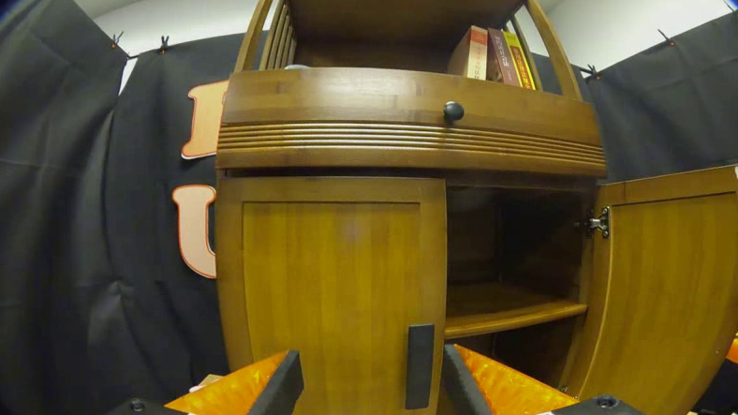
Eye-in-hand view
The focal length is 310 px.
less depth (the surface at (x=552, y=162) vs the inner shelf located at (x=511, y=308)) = The surface at (x=552, y=162)
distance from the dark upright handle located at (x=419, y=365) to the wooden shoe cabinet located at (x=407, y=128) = 31.8 cm
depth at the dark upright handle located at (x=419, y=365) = 30.5 cm
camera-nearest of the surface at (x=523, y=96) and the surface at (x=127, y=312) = The surface at (x=523, y=96)
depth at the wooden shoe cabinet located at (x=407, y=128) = 33.7 cm
